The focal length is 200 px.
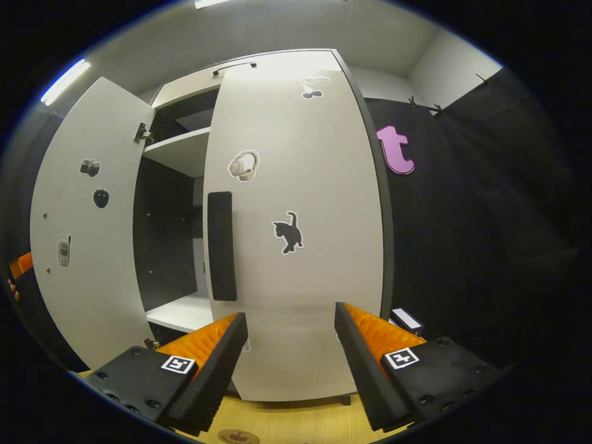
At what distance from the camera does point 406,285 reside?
0.67m

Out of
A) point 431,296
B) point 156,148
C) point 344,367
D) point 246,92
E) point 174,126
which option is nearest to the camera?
point 344,367

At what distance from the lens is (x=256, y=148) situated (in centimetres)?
26.8

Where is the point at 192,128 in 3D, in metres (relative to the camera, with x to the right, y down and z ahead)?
(-0.337, -0.355, 0.513)

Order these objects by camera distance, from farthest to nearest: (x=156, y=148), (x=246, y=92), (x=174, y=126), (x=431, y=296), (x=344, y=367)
(x=431, y=296) > (x=174, y=126) > (x=156, y=148) > (x=246, y=92) > (x=344, y=367)

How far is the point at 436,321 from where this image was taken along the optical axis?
25.10 inches

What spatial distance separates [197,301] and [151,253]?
0.674 ft

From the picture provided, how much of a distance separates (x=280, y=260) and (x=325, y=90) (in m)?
0.34

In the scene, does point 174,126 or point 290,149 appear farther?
point 174,126

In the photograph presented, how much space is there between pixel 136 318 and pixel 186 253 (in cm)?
30.0

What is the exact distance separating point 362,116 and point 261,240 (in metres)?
0.28

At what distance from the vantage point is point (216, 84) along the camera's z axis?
0.33 m

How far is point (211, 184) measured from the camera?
0.876 feet

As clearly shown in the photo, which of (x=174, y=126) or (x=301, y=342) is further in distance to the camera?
(x=174, y=126)

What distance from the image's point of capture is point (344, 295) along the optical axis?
24.2cm

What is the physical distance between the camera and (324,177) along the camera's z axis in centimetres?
25.7

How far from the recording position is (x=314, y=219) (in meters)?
0.25

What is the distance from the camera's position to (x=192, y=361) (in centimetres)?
6.1

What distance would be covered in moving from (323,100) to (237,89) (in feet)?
0.56

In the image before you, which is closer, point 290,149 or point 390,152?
point 290,149

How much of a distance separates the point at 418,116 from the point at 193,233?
123.6cm

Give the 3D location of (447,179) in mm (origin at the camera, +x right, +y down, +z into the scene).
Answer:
(718, -233, 703)

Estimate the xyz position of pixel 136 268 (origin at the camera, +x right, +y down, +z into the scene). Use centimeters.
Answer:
(-36.4, 12.0, 32.7)
